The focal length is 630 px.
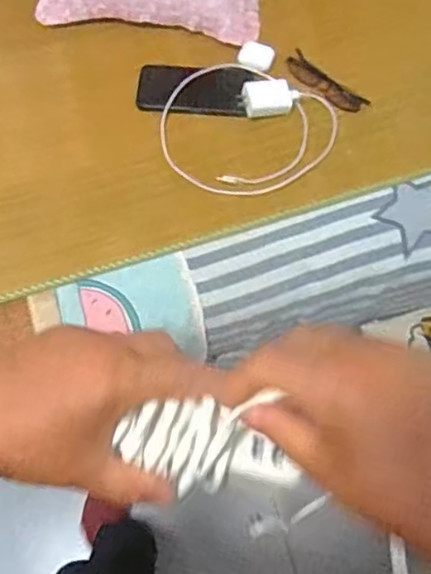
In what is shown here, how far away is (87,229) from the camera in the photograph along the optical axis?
83.3 centimetres

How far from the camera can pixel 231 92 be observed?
90.2 cm

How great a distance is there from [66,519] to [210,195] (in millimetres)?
841

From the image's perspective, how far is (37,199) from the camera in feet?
2.758

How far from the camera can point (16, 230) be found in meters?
0.826

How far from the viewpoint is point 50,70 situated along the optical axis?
36.67 inches

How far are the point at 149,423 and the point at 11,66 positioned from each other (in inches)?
30.81

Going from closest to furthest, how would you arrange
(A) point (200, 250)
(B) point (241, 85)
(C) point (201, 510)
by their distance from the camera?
(A) point (200, 250) → (B) point (241, 85) → (C) point (201, 510)

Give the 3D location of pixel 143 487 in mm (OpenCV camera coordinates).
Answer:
(-37, 102, 316)

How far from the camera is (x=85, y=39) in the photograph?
0.959 metres

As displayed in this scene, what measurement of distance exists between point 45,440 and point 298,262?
567 millimetres

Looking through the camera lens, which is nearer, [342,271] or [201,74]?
[342,271]

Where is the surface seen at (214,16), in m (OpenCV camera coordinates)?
(-0.002, -0.393, 0.939)

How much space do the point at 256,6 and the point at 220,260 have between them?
0.425m

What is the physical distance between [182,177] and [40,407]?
60.5 centimetres

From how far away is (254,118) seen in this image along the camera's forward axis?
0.891 metres

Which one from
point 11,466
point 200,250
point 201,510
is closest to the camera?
point 11,466

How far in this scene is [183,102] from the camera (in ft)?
2.958

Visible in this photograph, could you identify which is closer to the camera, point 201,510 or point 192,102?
point 192,102

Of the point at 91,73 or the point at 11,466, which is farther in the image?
the point at 91,73

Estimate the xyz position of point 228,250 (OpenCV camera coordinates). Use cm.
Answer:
(1.6, -4.6, 81.5)

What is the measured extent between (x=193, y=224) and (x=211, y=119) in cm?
16.0

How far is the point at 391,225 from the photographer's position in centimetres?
82.9
